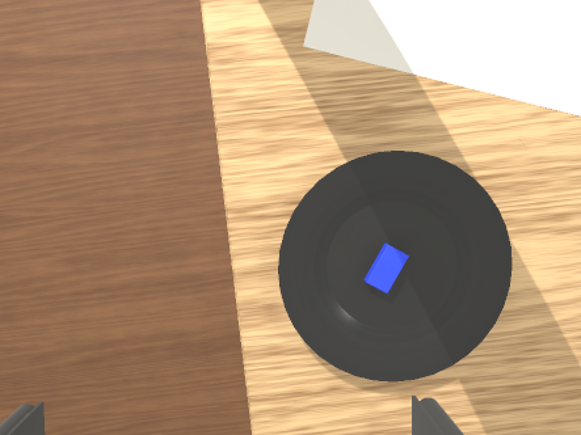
**Estimate the real-world distance between the plate at column 430, row 283 and the block at column 386, row 267. In centimetres, please.**
4.6

**Estimate the distance between the camera and the plate at column 430, row 283. In centimetres, please.**
46.5

**Give me the range from the camera to the block at column 386, row 267. In centimetres, please.**
44.9

**Camera-to-point at column 177, row 341 range in centimetres?**
126.5

**Compute the norm of the vector from the point at column 202, row 315 to the point at column 365, row 79. In centimetres, please.**
92.9

**How far is the point at column 388, row 354 from the point at column 116, row 429 in centimetres?**
104.2

**Is the point at column 116, row 429 more distant from the camera than 300 cm? True or false?**
false

**what depth is the point at column 202, row 315 at
In centimetres, please.**
126.3

